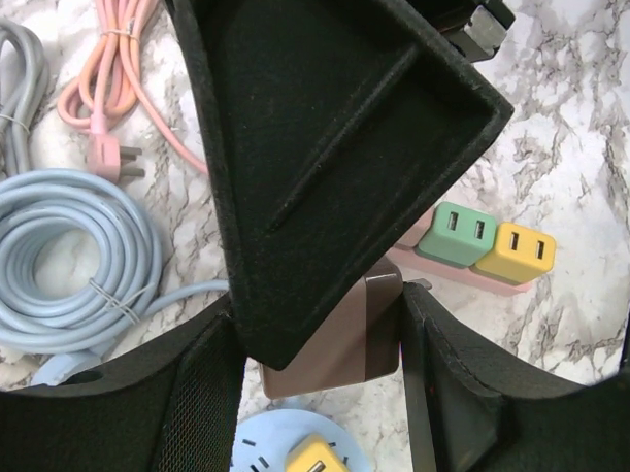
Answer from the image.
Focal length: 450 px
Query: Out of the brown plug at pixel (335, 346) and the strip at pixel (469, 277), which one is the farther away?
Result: strip
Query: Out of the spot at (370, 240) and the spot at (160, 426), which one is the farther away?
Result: spot at (370, 240)
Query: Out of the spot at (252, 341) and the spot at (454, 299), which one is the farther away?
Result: spot at (454, 299)
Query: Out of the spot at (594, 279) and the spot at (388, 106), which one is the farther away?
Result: spot at (594, 279)
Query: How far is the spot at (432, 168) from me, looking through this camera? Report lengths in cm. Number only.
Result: 9.4
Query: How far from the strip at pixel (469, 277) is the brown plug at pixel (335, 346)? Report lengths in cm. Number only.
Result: 21.6
